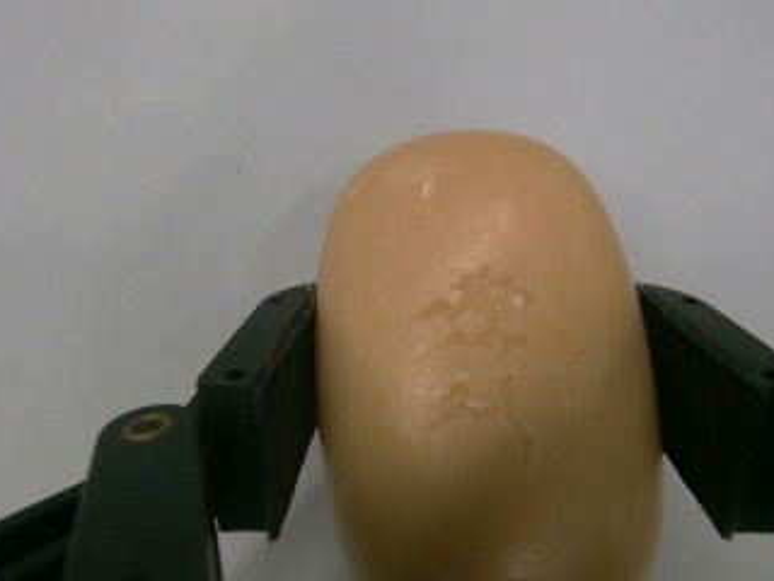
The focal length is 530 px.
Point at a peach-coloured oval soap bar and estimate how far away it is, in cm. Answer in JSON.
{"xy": [487, 395], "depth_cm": 7.5}
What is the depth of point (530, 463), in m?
0.07
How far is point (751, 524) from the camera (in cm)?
7.0
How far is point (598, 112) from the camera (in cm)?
13.7
